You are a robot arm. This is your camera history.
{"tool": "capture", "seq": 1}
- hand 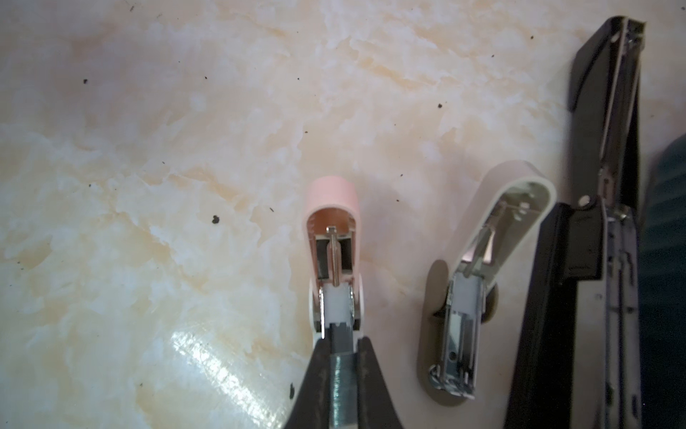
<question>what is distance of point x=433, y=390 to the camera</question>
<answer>Depth: 125 mm.</answer>
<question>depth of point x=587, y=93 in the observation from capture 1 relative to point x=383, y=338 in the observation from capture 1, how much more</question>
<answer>Looks like 30 mm.</answer>
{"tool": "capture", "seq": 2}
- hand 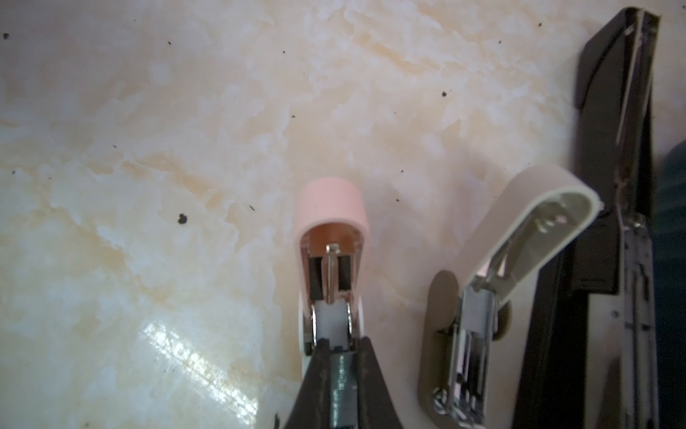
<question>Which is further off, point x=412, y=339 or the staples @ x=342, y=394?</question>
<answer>Point x=412, y=339 is deeper.</answer>
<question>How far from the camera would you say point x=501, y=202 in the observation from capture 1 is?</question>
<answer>That's 95 mm.</answer>
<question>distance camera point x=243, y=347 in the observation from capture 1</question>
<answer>Point x=243, y=347 in the observation from capture 1 sits about 134 mm away.</answer>
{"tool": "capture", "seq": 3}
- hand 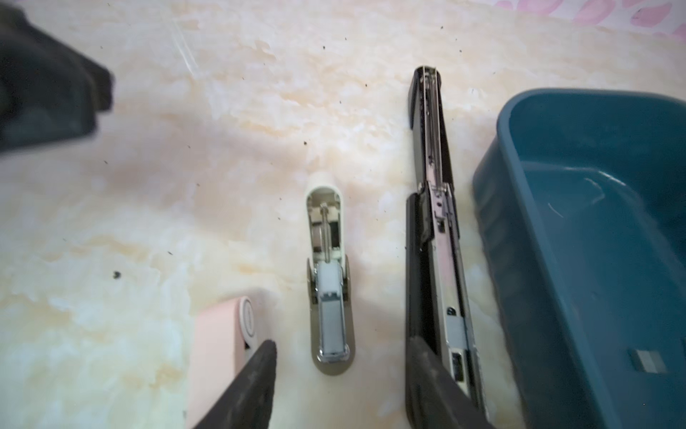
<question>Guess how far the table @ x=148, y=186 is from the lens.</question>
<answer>Around 206 mm.</answer>
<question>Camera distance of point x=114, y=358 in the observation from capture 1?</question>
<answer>Looks like 132 mm.</answer>
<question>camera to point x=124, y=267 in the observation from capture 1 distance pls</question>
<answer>Point x=124, y=267 in the observation from capture 1 sits about 146 mm away.</answer>
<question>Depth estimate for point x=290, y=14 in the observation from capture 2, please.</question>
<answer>Point x=290, y=14 in the observation from capture 2 sits about 165 mm away.</answer>
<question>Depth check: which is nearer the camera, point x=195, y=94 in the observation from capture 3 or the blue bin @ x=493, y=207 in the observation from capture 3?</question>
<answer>The blue bin @ x=493, y=207 in the observation from capture 3 is closest.</answer>
